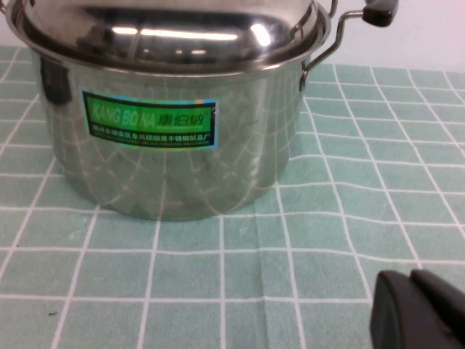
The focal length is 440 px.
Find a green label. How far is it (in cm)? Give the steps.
Location: (149, 120)
Edge pixels: (86, 117), (214, 126)
Span in the image = sqrt((214 - 86)**2 + (126 - 117)**2) = 128 px
Actual span ~ 8.1 cm
Depth = focal length * actual span / span in the image = 440 * 8.1 / 128 = 27.8 cm
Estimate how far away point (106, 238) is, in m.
0.32
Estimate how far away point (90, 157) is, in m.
0.31
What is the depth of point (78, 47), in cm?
25.5
